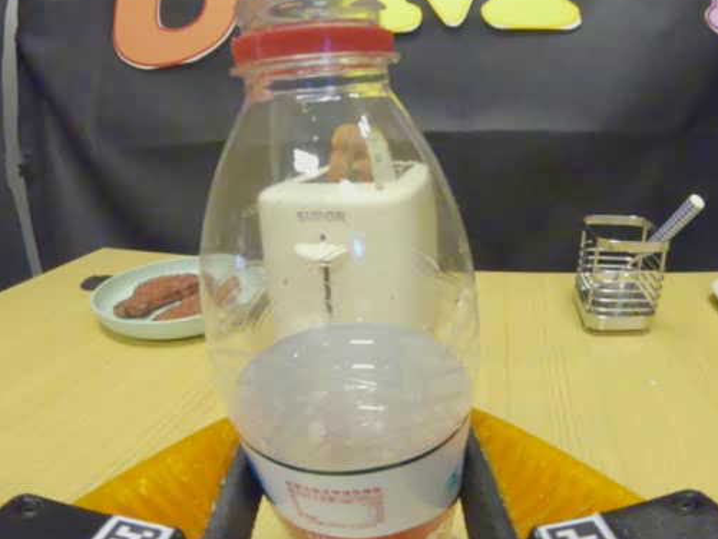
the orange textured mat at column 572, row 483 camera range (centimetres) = 10
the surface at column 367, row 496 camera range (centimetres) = 10
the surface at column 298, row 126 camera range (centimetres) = 9
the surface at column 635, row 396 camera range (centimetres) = 28
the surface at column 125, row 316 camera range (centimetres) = 47
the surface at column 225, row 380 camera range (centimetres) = 10
